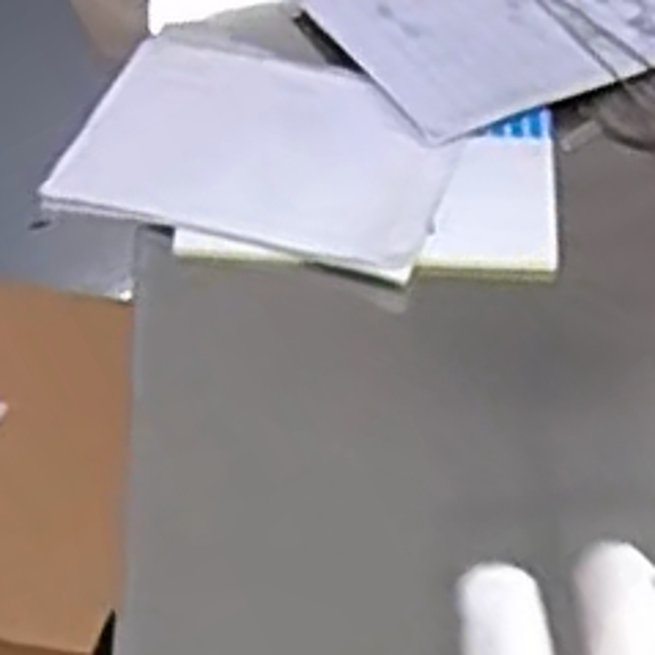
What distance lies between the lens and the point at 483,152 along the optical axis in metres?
0.74

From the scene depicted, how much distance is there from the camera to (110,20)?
1.00 m

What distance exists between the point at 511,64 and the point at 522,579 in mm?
412

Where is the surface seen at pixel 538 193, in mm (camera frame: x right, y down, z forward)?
(100, -63, 738)

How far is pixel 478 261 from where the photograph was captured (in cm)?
70.2

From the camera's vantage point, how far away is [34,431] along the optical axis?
939 millimetres

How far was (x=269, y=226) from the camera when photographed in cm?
70.4

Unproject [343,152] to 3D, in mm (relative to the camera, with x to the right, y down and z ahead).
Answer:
(8, -80, 724)

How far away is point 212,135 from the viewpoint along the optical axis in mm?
732

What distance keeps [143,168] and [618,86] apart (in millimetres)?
240

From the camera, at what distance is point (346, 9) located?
0.82m

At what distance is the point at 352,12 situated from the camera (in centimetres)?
82.0

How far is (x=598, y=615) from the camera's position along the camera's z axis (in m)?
0.41

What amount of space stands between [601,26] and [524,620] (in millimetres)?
463

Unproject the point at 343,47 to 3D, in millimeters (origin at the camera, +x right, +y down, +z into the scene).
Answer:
(9, -141, 803)
